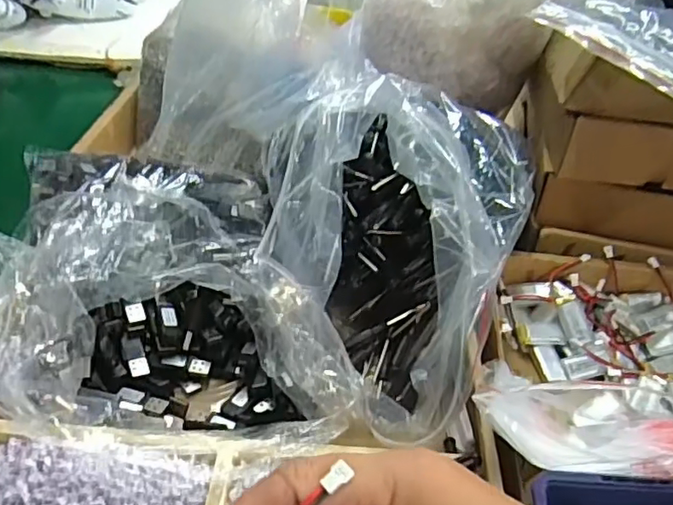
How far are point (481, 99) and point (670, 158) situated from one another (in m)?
0.188

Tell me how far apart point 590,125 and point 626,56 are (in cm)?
6.2

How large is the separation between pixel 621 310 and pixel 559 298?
0.050m

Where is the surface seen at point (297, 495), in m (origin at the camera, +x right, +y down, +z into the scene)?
(-0.012, 0.074, 0.182)

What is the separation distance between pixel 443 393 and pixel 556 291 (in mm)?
150

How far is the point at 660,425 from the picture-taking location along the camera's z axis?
0.357 m

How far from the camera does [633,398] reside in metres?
0.440

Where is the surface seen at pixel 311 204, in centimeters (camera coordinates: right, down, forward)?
(-1.6, -3.2, 42.2)

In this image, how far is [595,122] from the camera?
487 millimetres

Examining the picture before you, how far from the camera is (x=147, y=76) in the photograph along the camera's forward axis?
2.194 feet

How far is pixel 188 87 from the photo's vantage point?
0.591 m

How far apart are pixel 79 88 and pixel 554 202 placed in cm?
82.6

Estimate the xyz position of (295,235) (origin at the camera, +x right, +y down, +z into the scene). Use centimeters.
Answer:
(-2.7, -1.1, 42.3)

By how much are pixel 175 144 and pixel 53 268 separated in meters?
0.243

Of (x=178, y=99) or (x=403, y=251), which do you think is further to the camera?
(x=178, y=99)

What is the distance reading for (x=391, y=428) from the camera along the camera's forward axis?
0.426 m

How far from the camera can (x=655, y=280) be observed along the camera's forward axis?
0.505m

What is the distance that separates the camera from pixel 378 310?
48.8cm

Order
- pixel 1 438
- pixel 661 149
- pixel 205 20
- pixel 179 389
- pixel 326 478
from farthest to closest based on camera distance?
pixel 205 20 → pixel 661 149 → pixel 179 389 → pixel 1 438 → pixel 326 478

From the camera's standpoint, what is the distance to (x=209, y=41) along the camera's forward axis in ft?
1.911

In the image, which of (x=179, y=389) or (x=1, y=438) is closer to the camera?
(x=1, y=438)

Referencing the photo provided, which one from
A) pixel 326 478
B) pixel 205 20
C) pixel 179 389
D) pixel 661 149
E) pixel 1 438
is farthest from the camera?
pixel 205 20

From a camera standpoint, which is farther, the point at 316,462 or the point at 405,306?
the point at 405,306
